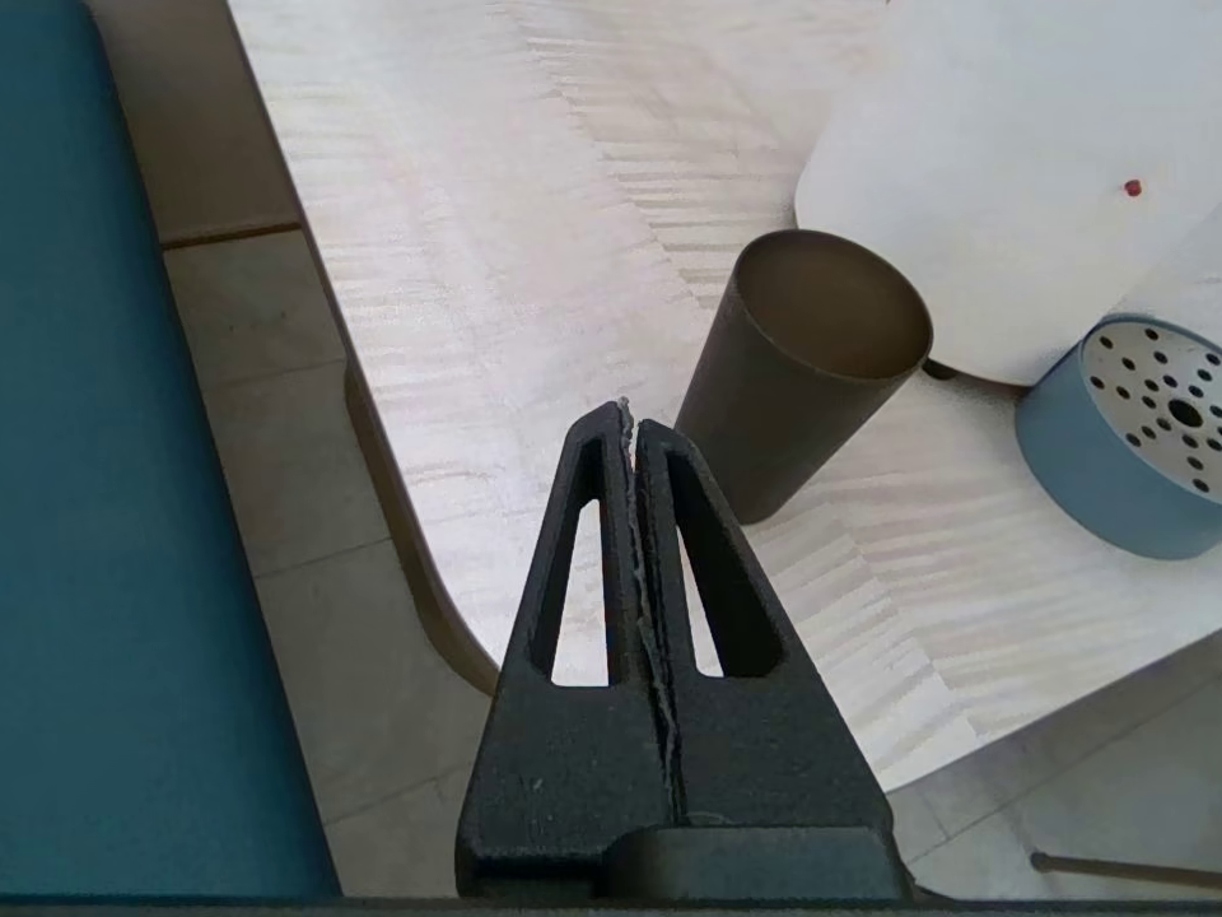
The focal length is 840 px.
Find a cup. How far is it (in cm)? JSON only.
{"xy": [820, 333], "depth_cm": 34.7}
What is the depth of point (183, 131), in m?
1.347
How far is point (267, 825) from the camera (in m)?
0.563
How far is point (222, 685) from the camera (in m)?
0.609
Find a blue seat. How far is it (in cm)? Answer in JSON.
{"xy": [12, 717], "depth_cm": 56.8}
